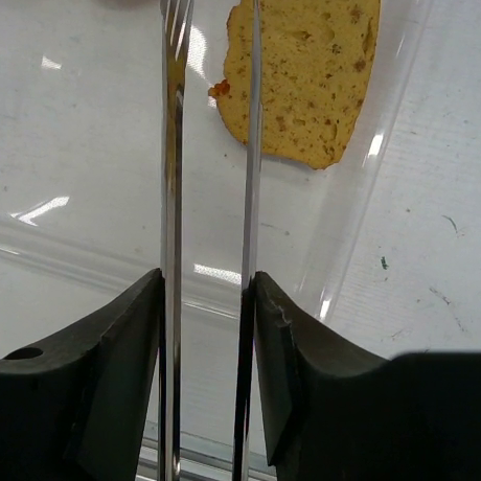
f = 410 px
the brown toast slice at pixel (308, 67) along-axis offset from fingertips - 119 mm
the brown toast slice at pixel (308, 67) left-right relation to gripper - right
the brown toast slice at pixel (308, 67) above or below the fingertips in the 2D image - above
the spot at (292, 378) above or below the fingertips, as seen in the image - below
